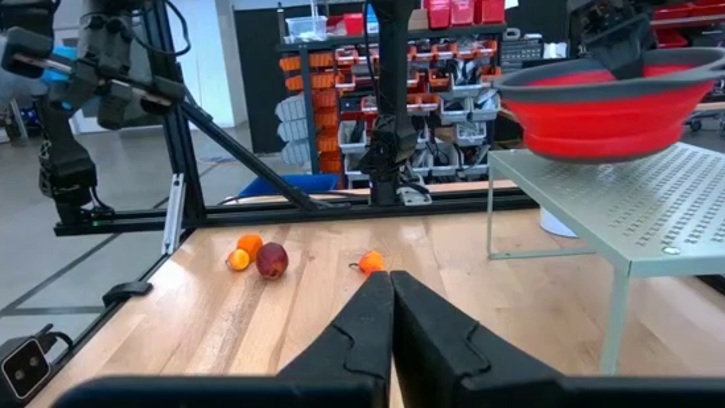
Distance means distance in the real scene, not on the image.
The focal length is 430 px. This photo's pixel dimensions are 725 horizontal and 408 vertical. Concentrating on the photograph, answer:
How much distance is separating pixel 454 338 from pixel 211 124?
2.474 ft

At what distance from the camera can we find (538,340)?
439mm

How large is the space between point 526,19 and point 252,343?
3784mm

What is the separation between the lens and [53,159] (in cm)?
73.3

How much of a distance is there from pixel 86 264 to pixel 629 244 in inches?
125.68

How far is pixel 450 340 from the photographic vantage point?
67 mm

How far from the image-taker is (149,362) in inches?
17.31

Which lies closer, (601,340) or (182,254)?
(601,340)

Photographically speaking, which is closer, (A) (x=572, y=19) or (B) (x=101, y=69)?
(B) (x=101, y=69)

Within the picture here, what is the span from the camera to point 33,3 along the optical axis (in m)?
0.544

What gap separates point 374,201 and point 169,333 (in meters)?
0.438

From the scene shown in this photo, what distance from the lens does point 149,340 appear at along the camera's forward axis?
1.565 ft

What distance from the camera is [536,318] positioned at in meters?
0.473

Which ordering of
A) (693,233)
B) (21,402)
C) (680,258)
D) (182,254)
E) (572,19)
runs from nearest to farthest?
1. (680,258)
2. (693,233)
3. (21,402)
4. (572,19)
5. (182,254)

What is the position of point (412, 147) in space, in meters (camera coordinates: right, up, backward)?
(0.089, 0.101, -0.768)

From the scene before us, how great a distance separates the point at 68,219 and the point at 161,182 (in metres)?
2.804

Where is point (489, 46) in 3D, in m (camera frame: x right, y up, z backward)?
(0.679, 0.843, -2.326)

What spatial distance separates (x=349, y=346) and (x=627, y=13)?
535 mm

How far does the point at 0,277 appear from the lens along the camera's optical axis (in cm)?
261.6

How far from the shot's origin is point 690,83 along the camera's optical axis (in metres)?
0.346

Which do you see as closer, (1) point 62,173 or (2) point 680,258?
(2) point 680,258

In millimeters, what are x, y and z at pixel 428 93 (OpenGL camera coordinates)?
(368, 621, -2418)

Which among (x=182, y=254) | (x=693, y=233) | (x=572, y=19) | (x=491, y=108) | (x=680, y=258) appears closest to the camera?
(x=680, y=258)
